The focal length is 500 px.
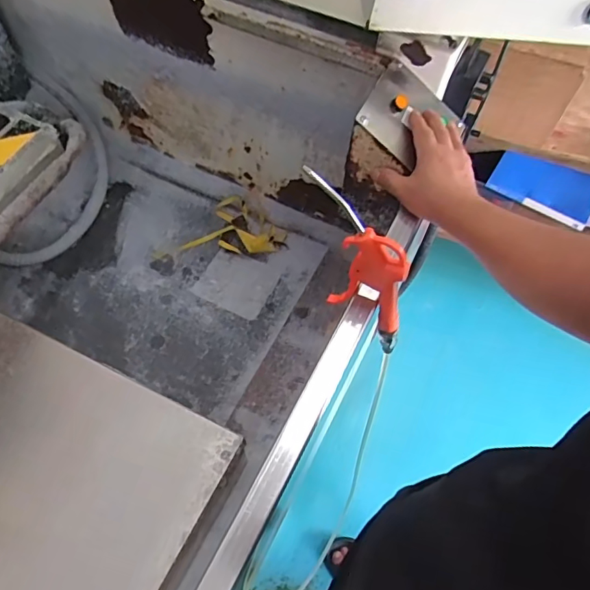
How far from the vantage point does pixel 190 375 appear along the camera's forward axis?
0.851 metres

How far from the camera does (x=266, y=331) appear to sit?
894 millimetres

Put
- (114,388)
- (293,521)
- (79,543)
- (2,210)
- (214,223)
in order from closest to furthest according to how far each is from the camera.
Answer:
(79,543) → (114,388) → (2,210) → (214,223) → (293,521)

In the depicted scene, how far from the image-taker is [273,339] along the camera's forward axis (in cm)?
87.6

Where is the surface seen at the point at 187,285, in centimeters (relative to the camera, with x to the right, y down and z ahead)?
(-20.2, -1.6, 94.0)

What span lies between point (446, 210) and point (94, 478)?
1.766 ft

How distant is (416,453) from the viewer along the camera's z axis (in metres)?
1.439

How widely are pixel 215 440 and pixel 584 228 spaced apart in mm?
1347

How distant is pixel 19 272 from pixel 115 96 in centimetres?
38.2

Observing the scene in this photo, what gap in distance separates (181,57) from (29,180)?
310mm

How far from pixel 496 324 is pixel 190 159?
0.988m

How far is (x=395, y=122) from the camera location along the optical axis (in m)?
0.639

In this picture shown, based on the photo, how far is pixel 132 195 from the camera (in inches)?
41.38

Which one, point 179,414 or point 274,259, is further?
point 274,259

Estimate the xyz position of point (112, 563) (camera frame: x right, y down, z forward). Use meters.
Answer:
(-0.217, 0.319, 0.564)

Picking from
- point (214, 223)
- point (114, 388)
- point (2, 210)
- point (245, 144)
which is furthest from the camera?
point (214, 223)

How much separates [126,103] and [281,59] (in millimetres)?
394

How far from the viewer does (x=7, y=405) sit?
0.652 m

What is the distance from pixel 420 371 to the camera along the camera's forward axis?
149.0 cm

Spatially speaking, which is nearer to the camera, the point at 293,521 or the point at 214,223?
the point at 214,223

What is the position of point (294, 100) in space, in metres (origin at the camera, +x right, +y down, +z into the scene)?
(-0.001, -0.297, 0.802)

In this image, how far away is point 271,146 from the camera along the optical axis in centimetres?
89.8

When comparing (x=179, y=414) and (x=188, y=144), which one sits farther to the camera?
(x=188, y=144)
